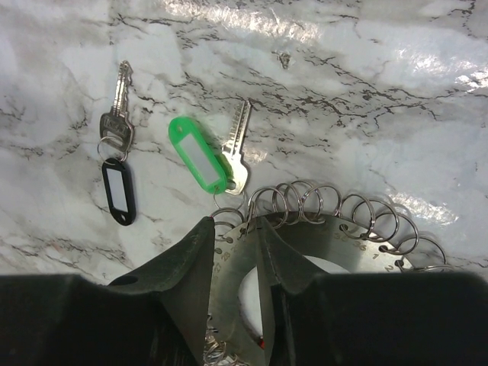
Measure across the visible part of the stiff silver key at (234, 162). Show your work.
Physical size ≈ 4.8 cm
Endpoints: (233, 194), (237, 108)
Size in the image = sqrt((237 - 233)^2 + (194 - 108)^2) = 86 px
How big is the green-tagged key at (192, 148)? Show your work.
Physical size ≈ 4.8 cm
Endpoints: (174, 119), (220, 192)
Size in the image = sqrt((220 - 174)^2 + (192 - 119)^2) = 86 px
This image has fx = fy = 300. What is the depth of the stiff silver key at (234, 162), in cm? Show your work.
Distance from the camera = focal length * physical size / size in the image = 300 * 4.8 / 86 = 16.7 cm
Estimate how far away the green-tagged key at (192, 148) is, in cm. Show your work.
Distance from the camera = focal length * physical size / size in the image = 300 * 4.8 / 86 = 16.7 cm
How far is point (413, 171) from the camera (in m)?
0.141
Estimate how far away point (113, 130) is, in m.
0.185
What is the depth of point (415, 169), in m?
0.141
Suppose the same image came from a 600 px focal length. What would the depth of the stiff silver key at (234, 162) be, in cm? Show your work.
Distance from the camera = focal length * physical size / size in the image = 600 * 4.8 / 86 = 33.5 cm
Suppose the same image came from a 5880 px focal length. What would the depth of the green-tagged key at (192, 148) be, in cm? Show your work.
Distance from the camera = focal length * physical size / size in the image = 5880 * 4.8 / 86 = 328.2 cm
